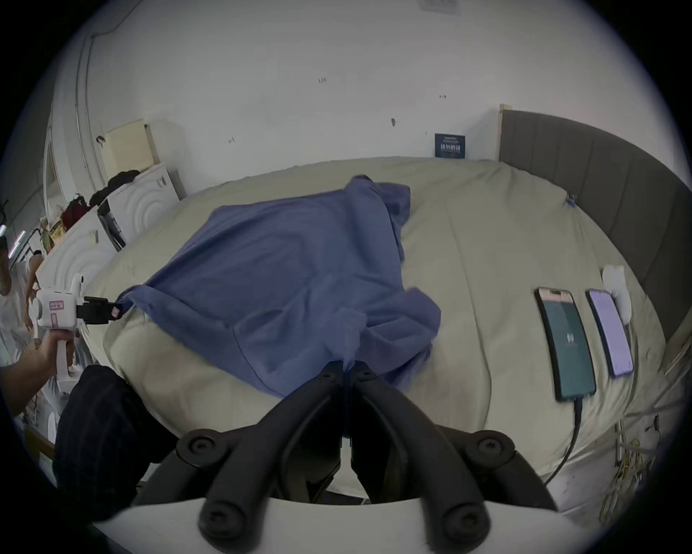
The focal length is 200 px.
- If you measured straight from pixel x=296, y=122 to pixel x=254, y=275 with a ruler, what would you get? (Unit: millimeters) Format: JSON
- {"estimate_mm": 1064}
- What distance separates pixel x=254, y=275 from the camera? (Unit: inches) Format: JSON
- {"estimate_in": 11.8}
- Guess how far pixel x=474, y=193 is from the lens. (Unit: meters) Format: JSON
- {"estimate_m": 0.437}
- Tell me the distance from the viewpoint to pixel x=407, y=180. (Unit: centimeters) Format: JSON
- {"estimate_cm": 54.8}
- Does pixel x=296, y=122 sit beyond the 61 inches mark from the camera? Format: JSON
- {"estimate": false}
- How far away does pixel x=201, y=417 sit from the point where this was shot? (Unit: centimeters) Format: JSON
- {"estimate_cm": 15.3}
